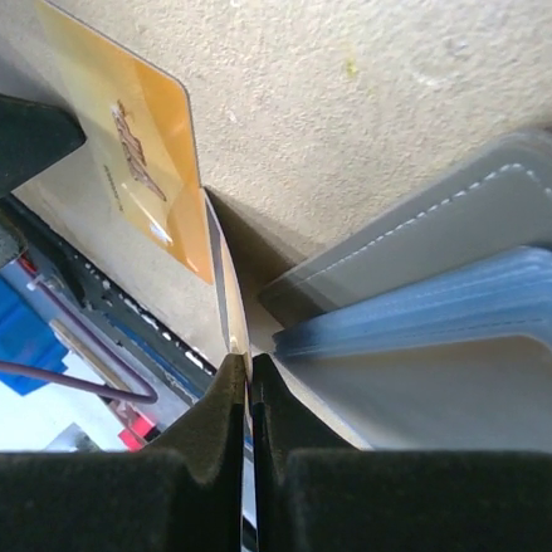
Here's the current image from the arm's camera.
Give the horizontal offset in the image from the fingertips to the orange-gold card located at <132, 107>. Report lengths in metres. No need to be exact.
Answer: 0.03 m left
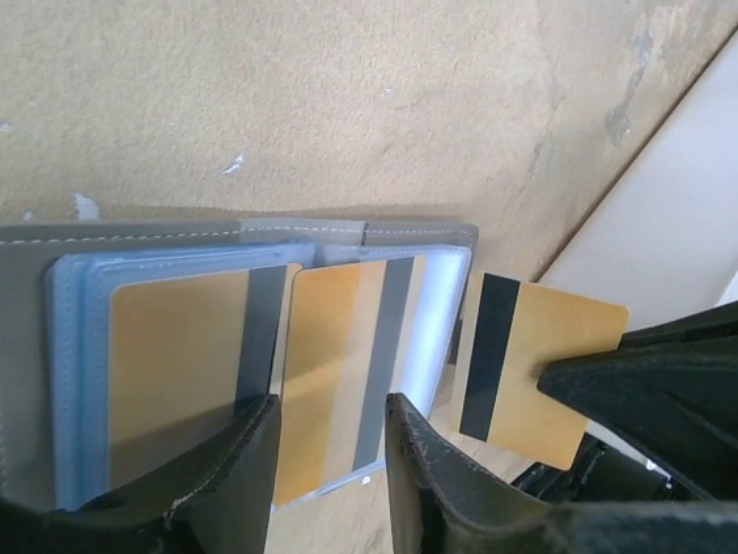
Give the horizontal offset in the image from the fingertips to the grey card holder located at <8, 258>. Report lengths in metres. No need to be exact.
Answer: 0.06 m left
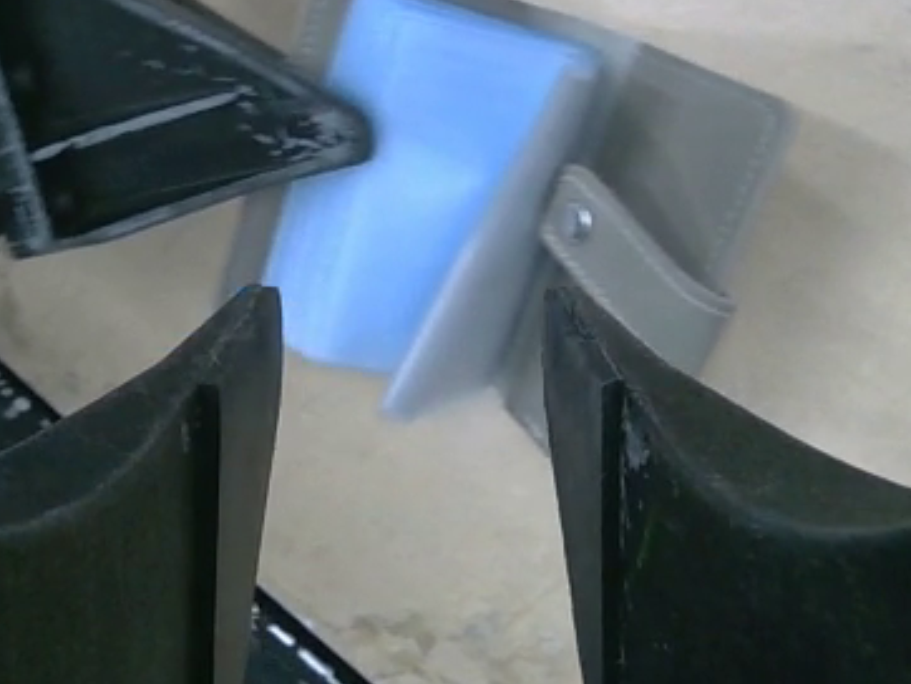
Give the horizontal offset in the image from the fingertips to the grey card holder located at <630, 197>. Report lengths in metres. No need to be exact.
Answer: 0.05 m right
